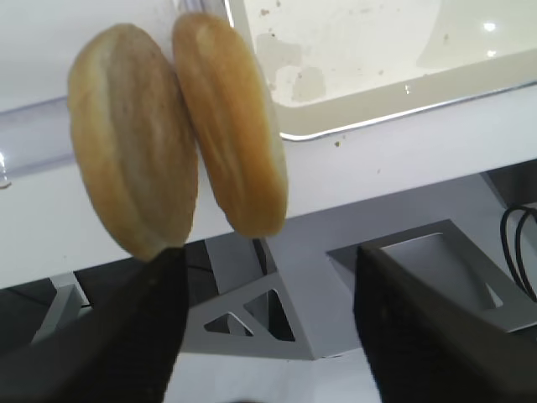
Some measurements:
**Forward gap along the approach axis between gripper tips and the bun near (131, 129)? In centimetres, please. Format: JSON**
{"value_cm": 3.6}

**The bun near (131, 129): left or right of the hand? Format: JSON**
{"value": "left"}

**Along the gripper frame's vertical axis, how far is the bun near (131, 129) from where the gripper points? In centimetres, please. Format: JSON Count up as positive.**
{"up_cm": 3.5}

